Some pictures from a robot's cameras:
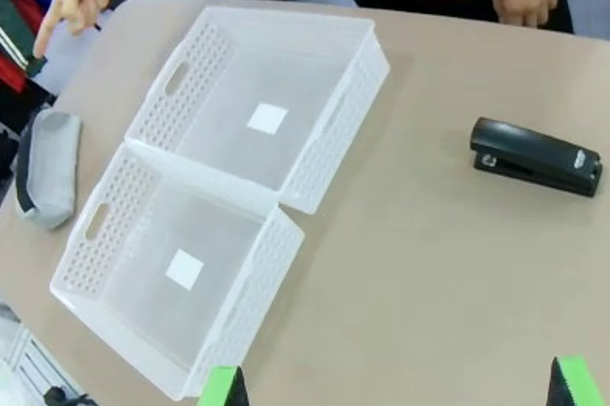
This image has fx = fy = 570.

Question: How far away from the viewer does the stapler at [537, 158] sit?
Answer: 46.8 centimeters

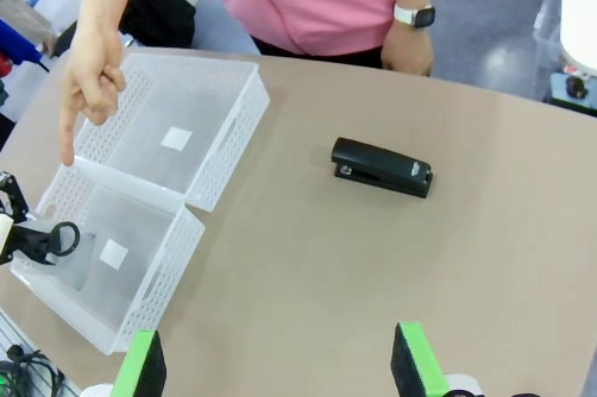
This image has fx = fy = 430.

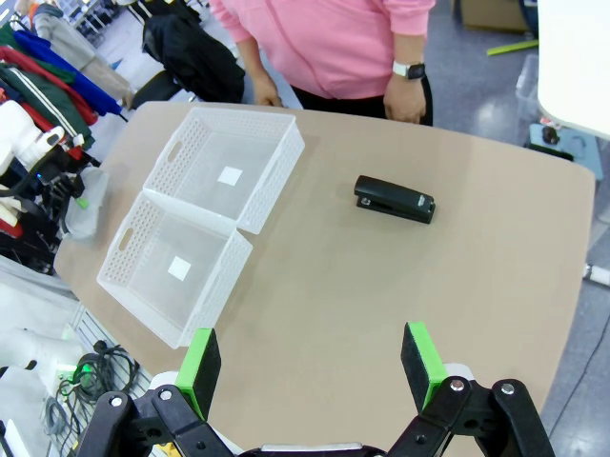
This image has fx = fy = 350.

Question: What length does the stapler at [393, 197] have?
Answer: 11.8 centimeters

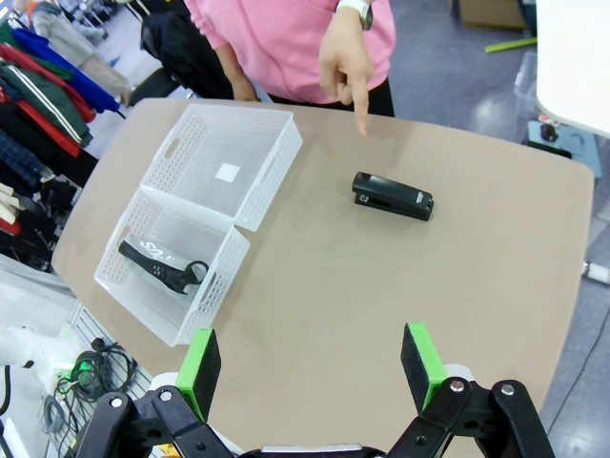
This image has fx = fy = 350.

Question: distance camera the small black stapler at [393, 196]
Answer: 46.6 centimeters

